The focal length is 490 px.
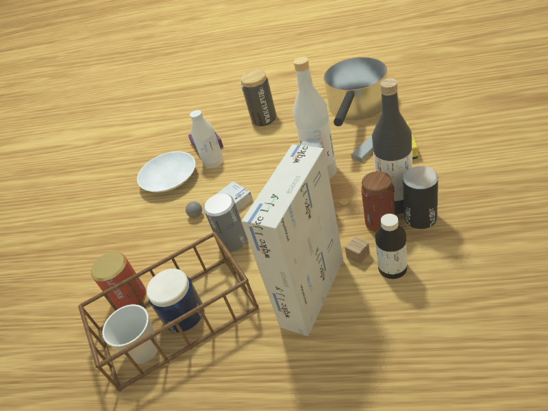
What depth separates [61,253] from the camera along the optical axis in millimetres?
1200

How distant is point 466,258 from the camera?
0.95 metres

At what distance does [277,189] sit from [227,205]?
275 millimetres

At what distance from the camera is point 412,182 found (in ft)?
3.12

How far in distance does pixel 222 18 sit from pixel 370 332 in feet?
5.17

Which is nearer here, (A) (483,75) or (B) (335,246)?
(B) (335,246)

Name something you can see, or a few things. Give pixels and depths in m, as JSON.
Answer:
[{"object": "block", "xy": [363, 151], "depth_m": 1.216}, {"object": "can", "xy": [114, 274], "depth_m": 0.959}, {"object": "jar", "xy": [377, 198], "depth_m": 0.965}, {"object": "bottle", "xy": [312, 114], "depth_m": 1.064}]

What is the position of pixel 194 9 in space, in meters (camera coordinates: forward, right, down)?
(2.167, -0.347, -0.857)

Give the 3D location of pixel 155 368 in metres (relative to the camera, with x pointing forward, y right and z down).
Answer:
(0.909, -0.217, 0.300)

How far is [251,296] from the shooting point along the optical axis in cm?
97.7

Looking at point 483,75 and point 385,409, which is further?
point 483,75

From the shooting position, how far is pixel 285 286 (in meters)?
0.81

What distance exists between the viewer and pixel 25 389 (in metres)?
0.94

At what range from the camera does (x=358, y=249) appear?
975 millimetres

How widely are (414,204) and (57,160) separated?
1086 millimetres

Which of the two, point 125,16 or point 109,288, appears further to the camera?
point 125,16

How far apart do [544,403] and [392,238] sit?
336 millimetres

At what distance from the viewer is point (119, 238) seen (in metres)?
1.20
